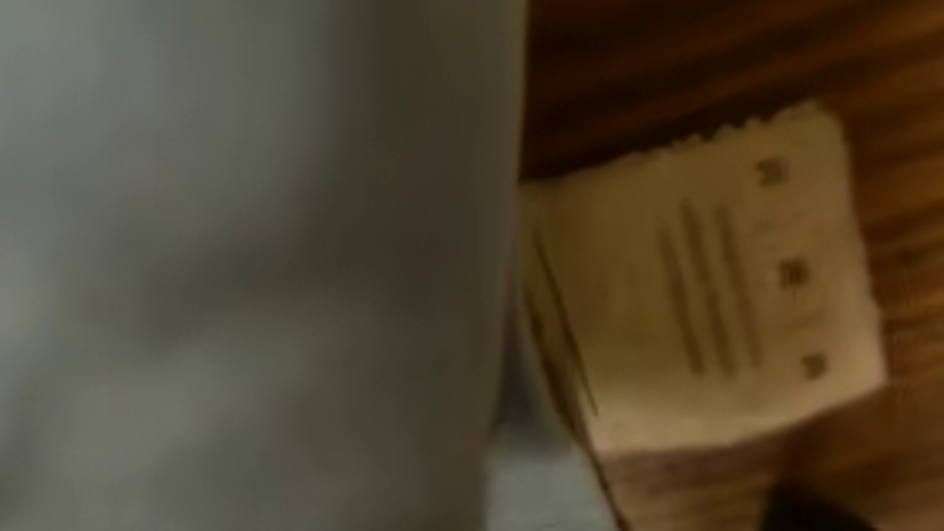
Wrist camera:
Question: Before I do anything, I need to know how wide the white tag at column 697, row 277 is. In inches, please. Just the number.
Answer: 1.0

